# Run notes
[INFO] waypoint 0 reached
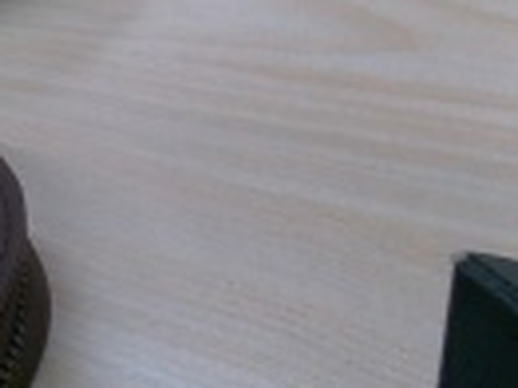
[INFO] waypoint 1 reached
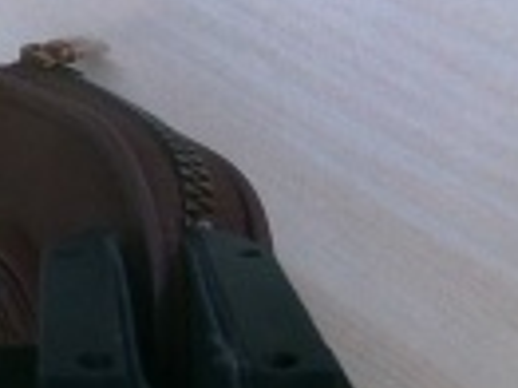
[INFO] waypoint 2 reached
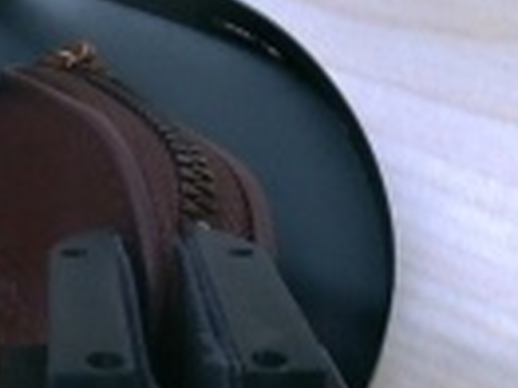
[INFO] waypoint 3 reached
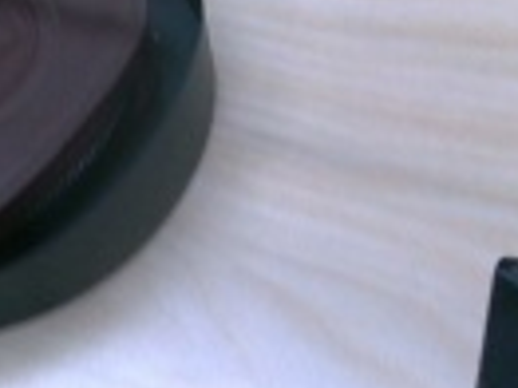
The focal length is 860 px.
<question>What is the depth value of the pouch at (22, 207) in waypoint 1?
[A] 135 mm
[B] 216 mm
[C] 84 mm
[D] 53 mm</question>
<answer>A</answer>
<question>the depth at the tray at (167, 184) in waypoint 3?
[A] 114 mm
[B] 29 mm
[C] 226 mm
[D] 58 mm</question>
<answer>C</answer>
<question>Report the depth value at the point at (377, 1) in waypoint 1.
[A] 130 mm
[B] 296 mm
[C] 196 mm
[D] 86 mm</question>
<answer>C</answer>
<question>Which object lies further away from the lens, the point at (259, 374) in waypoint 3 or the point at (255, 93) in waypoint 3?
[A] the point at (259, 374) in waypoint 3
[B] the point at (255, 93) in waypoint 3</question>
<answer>B</answer>
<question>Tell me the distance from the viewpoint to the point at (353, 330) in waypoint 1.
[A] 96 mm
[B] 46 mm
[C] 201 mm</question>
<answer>C</answer>
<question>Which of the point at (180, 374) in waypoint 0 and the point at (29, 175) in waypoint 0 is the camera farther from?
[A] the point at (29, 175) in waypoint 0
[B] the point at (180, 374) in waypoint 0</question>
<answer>A</answer>
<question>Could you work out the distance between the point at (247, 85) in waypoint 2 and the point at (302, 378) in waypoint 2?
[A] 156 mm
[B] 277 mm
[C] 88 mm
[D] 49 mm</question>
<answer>A</answer>
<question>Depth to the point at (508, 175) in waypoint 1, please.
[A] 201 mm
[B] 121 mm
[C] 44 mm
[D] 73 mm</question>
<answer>A</answer>
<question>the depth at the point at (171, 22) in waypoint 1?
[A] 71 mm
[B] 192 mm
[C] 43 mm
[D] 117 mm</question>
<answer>B</answer>
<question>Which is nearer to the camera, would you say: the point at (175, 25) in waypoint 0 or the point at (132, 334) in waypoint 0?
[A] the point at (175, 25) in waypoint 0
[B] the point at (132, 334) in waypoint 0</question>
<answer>B</answer>
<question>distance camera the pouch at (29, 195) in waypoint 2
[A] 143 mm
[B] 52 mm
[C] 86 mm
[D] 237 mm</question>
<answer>A</answer>
